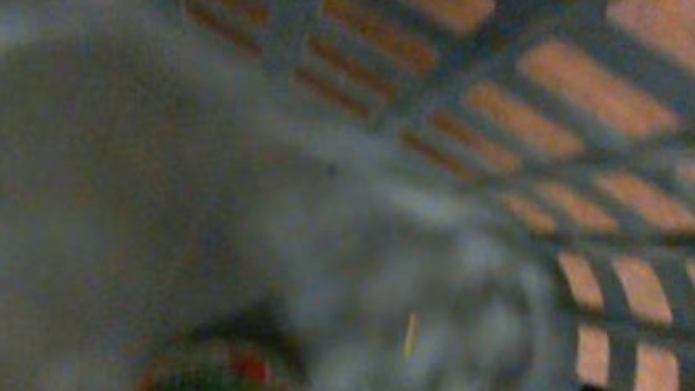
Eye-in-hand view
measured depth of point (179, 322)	17.3 cm.
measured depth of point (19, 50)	16.3 cm.
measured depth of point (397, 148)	16.9 cm.
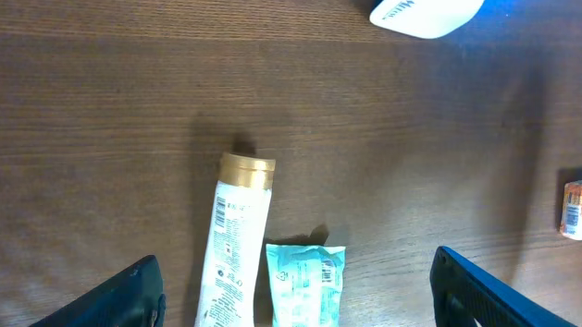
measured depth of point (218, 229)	26.1 cm.
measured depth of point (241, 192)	25.2 cm.
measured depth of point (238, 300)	26.1 cm.
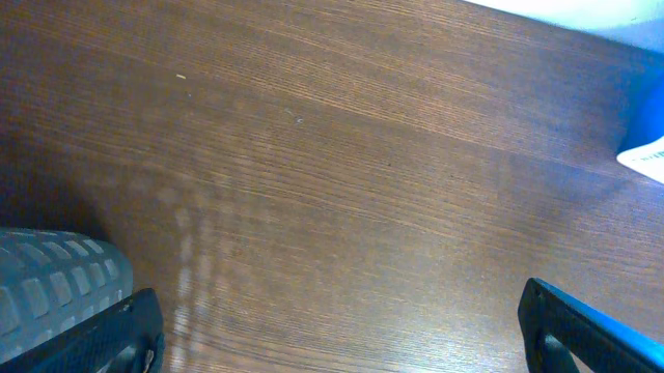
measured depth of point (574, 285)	36.2 cm.
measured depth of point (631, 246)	36.7 cm.
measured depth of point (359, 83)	35.4 cm.
